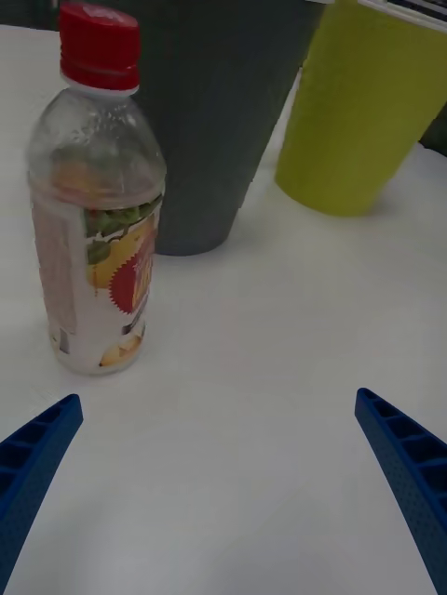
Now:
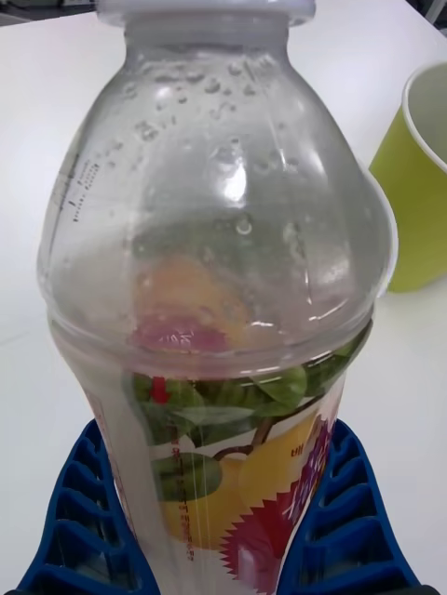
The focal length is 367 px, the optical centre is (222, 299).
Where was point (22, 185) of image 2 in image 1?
out of view
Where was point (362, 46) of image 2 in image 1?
hidden
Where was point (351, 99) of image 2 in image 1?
hidden
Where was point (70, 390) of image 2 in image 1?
out of view
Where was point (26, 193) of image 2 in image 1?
out of view
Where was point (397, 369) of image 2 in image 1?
[354, 266]
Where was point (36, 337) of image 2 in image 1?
out of view
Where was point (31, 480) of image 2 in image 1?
out of view
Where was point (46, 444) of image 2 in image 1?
out of view
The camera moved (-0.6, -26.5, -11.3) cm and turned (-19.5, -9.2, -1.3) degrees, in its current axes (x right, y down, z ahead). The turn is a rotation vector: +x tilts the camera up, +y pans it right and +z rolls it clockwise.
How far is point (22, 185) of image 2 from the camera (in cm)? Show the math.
In image 1: out of view, so can't triangulate
Depth ~ 52.6 cm
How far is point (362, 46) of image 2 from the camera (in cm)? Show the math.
In image 1: hidden, so can't triangulate
Depth ~ 74.8 cm
